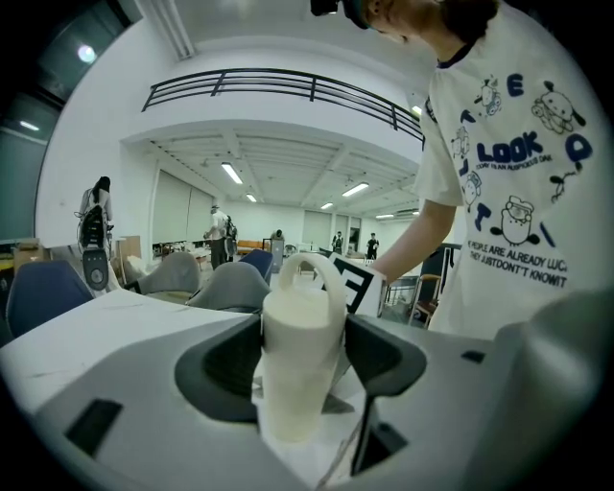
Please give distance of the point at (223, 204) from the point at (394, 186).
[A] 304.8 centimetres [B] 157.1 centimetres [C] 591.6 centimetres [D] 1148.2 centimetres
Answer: C
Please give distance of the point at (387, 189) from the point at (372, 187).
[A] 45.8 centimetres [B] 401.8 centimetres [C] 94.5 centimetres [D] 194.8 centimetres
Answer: A
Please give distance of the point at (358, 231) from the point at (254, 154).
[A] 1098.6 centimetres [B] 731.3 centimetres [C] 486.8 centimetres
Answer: C
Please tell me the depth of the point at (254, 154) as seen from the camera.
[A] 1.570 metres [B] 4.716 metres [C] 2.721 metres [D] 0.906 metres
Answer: C
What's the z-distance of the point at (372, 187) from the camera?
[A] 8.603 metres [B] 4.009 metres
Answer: B
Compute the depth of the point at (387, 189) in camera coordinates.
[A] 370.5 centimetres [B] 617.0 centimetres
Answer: A
